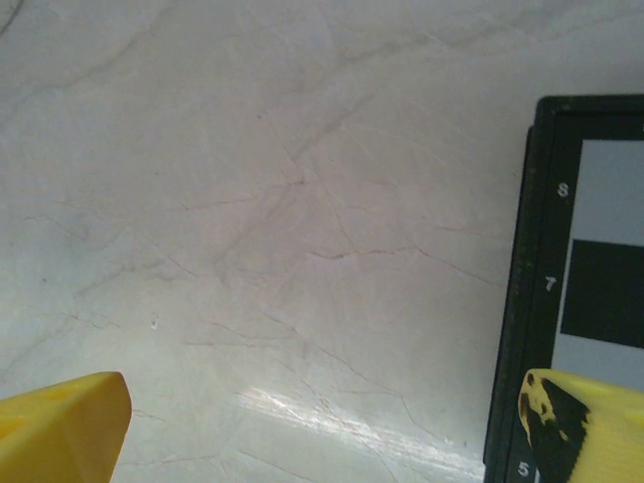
Input: Check whether the point at (635,120) lies at a greater depth than the point at (567,413).
Output: yes
Input: Check whether the point at (460,211) lies at a greater depth than the point at (95,309).
Output: no
Input: Check whether the point at (487,222) lies at a greater depth than the point at (340,260).
Output: no
Input: Please tell me the depth of the point at (431,339) as seen from the camera.
Output: 22.1cm
Input: Say how far the point at (635,120) is from the point at (95,309).
Output: 37.2cm
